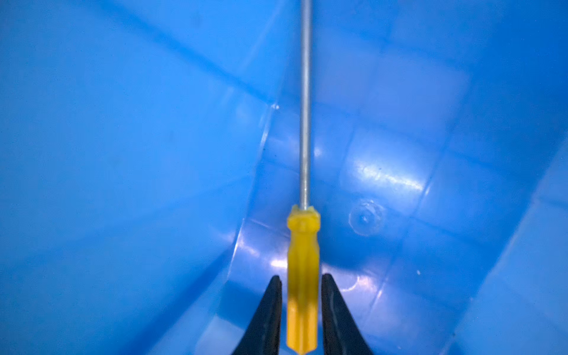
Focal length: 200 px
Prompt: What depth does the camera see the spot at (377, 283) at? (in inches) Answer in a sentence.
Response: In this image, the depth of the spot at (377, 283) is roughly 4.4 in.

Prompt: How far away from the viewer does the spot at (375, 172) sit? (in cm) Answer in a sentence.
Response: From where the picture was taken, the spot at (375, 172) is about 10.4 cm away.

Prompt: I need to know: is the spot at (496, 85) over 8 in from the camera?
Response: No.

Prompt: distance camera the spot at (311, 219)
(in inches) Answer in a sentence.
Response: The spot at (311, 219) sits 3.6 in from the camera.

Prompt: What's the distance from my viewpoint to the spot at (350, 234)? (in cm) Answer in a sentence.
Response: The spot at (350, 234) appears at a camera distance of 11.1 cm.

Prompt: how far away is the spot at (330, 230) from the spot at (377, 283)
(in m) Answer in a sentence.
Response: Going straight from the spot at (377, 283) to the spot at (330, 230) covers 0.038 m.

